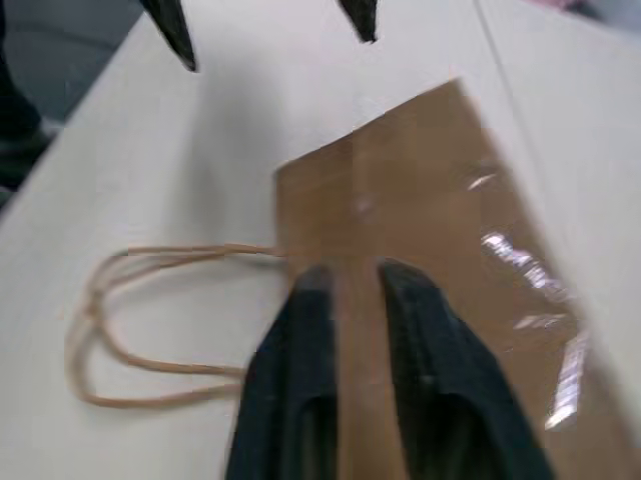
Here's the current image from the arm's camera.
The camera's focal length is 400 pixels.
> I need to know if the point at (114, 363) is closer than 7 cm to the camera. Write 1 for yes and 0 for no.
0
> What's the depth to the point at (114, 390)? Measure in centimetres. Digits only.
17.2
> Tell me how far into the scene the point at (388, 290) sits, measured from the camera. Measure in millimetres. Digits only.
81
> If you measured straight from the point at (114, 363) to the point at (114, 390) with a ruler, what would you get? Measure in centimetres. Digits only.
1.2
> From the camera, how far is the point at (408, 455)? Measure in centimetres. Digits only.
7.1
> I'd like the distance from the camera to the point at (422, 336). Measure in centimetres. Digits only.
6.7
